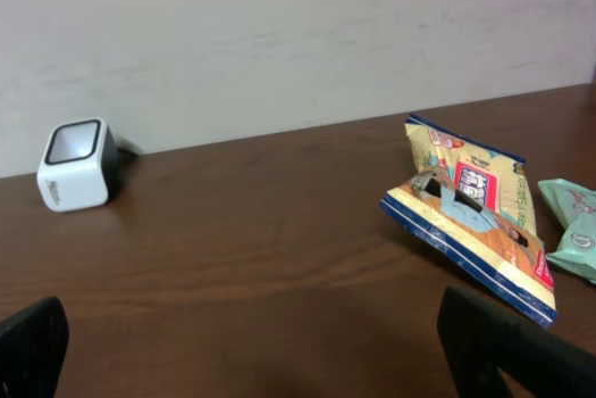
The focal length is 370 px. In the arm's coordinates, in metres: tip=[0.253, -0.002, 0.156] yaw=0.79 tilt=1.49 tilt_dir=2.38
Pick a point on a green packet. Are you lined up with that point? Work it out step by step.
Green packet: at (579, 205)
Where the gripper would land if it went straight down: below the image
Offset right in the image ≈ 0.255 m
Offset up in the image ≈ 0.194 m
Image right, in the arm's axes = (cos(yaw), sin(yaw)) = (cos(0.79), sin(0.79)) = (0.704, 0.710)
Image up, in the arm's axes = (-sin(yaw), cos(yaw)) = (-0.710, 0.704)
Move = offset right · image right + offset up · image up = 0.255 · (0.704, 0.710) + 0.194 · (-0.710, 0.704) = (0.042, 0.318) m
New position = tip + move = (0.253, -0.002) + (0.042, 0.318) = (0.295, 0.316) m
Distance to move = √(0.042² + 0.318²) = 0.321 m
Lined up (within 0.02 m)? 0.321 ≥ 0.02, so no
